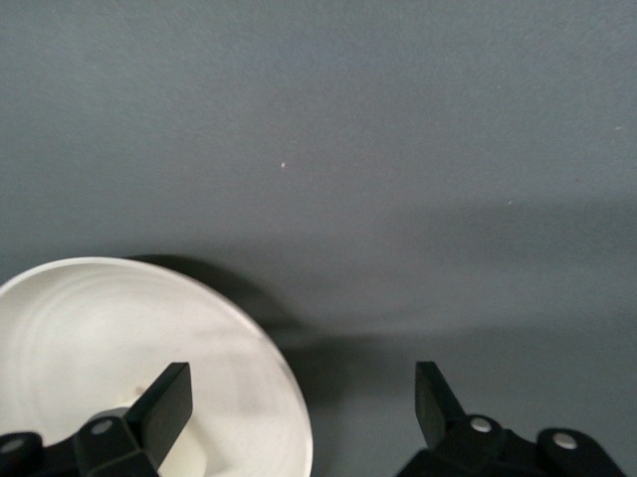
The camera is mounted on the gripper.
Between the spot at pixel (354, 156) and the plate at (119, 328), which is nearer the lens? Closer: the spot at pixel (354, 156)
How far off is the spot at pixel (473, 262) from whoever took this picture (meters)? It's about 0.193 m away.
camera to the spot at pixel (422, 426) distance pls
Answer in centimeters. It's roughly 13.7 cm from the lens.
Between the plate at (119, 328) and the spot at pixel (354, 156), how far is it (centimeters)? Close to 16.1 cm.
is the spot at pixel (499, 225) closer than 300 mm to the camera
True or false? true
